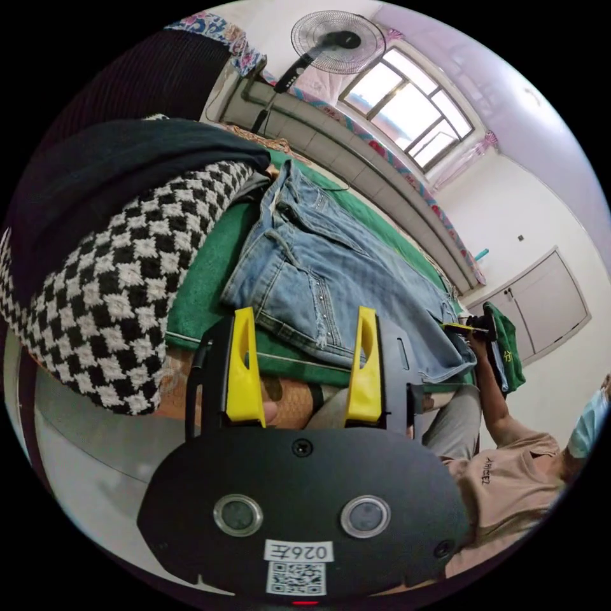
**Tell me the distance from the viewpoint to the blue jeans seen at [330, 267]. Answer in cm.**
35 cm

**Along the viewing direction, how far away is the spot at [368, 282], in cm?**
41 cm

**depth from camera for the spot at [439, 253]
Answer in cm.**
168 cm

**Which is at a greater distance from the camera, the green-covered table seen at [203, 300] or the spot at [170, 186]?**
The green-covered table seen at [203, 300]

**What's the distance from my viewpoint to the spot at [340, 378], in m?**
0.27 m

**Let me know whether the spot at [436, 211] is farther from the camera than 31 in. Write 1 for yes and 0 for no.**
1

